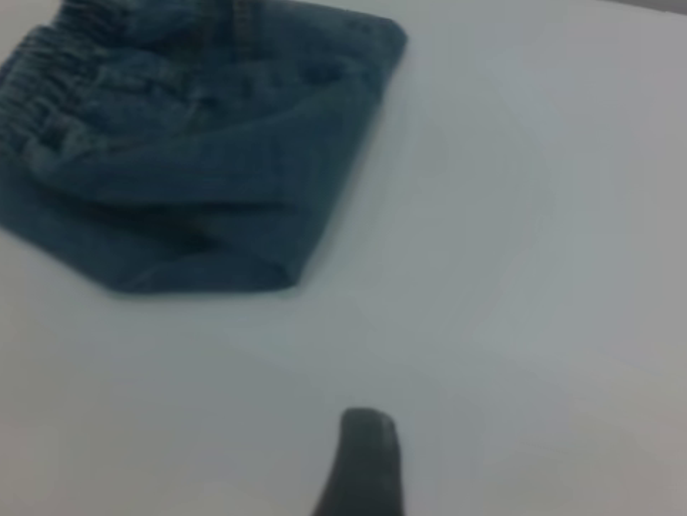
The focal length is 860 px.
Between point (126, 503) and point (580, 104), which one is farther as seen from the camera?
point (580, 104)

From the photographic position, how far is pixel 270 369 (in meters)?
0.48

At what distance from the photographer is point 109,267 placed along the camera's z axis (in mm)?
518

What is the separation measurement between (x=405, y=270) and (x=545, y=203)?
0.11 metres

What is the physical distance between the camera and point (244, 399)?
0.47 meters

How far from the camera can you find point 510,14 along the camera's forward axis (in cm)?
70.1

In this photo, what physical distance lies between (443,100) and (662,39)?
0.605 ft

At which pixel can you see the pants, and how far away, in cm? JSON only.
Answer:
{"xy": [203, 158], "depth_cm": 53.1}

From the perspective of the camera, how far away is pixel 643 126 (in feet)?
2.02

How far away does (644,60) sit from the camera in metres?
0.66

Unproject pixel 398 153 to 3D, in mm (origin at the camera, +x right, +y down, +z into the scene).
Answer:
(38, -72, 596)

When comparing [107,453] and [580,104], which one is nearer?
[107,453]

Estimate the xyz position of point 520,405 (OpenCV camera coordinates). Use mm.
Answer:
(95, 79, 477)

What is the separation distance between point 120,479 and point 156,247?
0.476 feet

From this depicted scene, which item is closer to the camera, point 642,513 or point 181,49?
point 642,513

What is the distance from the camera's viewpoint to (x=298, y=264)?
1.703 ft

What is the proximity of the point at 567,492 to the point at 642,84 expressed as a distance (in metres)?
0.33

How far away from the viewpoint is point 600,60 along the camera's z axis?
66.2cm
